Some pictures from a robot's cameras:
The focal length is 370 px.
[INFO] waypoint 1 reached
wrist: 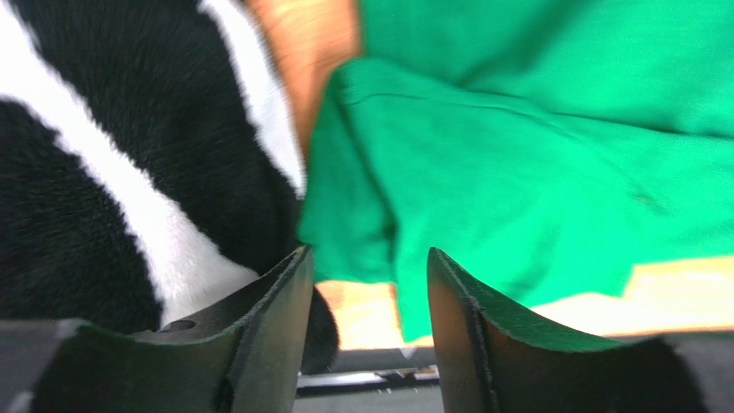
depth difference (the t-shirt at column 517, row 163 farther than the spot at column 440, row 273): 10 cm
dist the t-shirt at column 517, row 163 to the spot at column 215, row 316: 19 cm
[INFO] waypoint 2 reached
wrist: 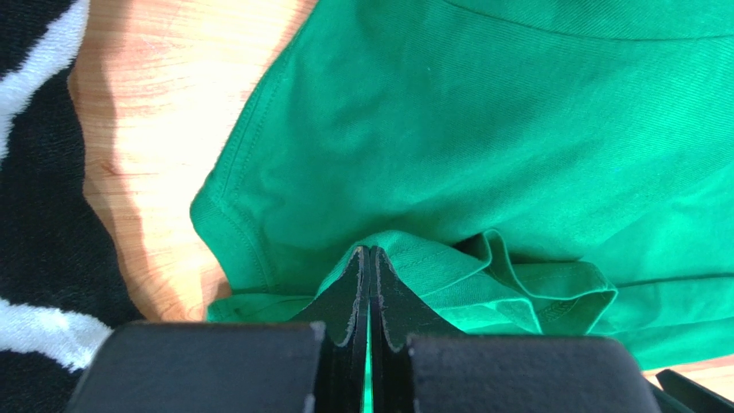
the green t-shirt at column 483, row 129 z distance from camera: 20 cm
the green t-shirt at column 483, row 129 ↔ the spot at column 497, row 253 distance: 8 cm
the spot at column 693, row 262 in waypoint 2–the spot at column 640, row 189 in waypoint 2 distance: 12 cm
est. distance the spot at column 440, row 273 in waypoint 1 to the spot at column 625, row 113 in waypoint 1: 18 cm
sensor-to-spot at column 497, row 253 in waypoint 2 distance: 23 cm
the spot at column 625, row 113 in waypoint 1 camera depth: 22 cm
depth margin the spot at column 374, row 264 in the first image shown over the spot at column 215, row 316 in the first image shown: 14 cm
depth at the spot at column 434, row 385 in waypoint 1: 28 cm
